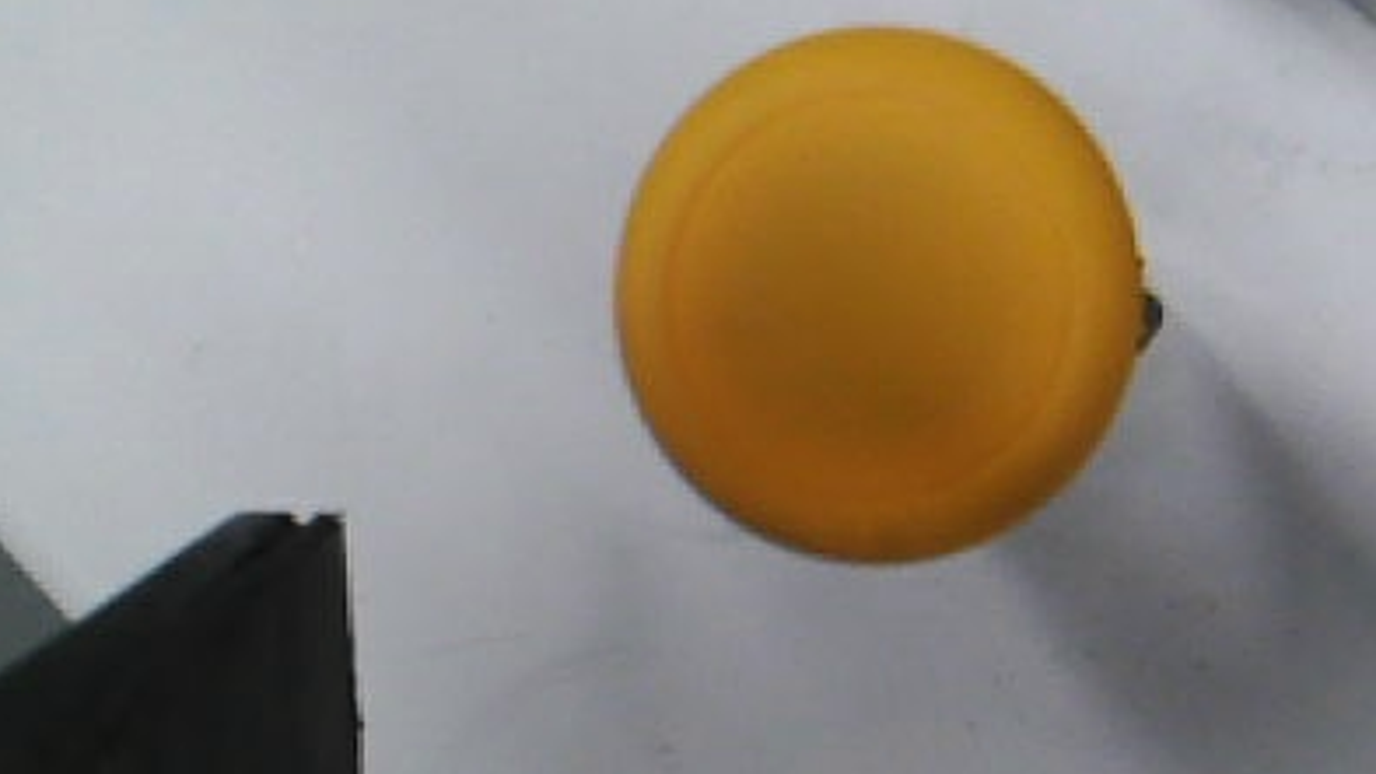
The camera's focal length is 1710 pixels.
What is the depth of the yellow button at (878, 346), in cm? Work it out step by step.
Real span ≈ 3.8 cm
Opposite edges: (878, 29), (878, 558)
Apparent span = 558 - 29 = 529 px
Depth = focal length × real span / apparent span = 1710 × 3.8 / 529 = 12.3 cm
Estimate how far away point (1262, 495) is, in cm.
19.2
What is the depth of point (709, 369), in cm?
12.3
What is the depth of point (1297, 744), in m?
0.192
